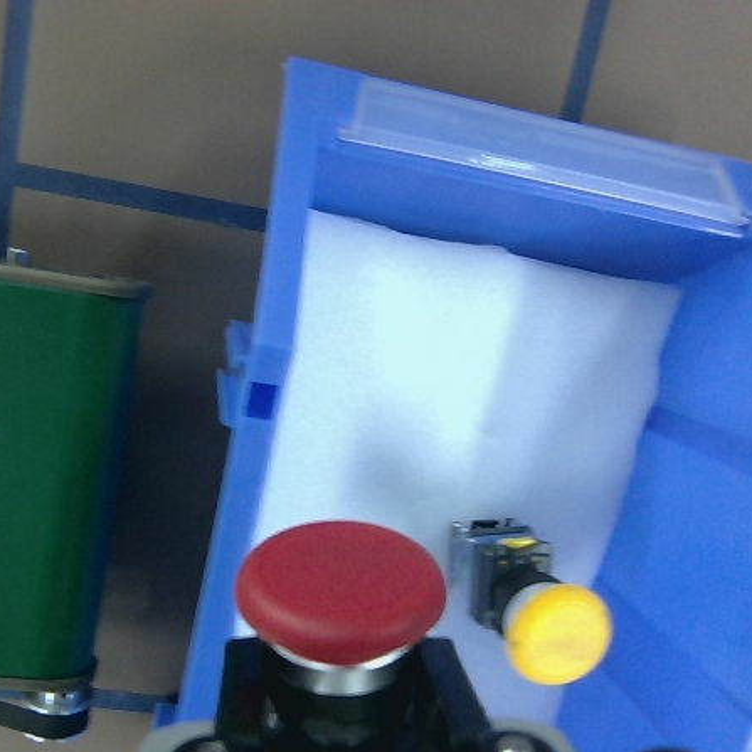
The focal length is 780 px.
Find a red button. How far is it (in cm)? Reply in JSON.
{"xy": [342, 593], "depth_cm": 15.0}
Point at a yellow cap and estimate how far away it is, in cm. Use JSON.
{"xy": [559, 630], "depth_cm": 27.5}
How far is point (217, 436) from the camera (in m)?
0.36
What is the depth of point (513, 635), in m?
0.28
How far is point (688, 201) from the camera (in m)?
0.29
